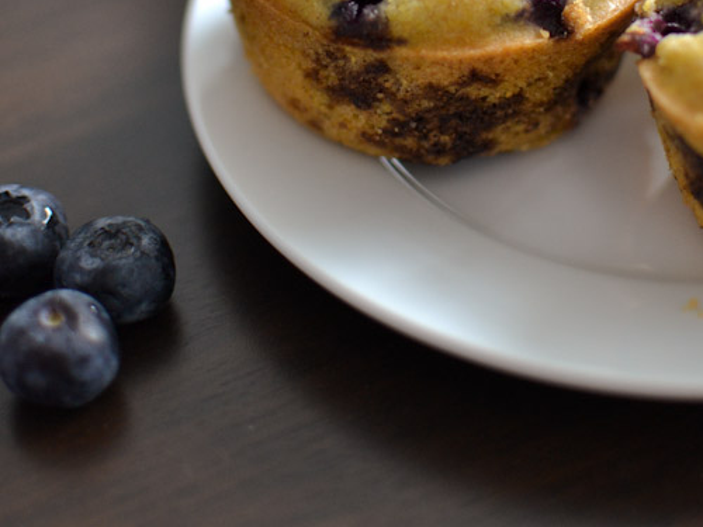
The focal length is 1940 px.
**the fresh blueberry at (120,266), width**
0.017 m

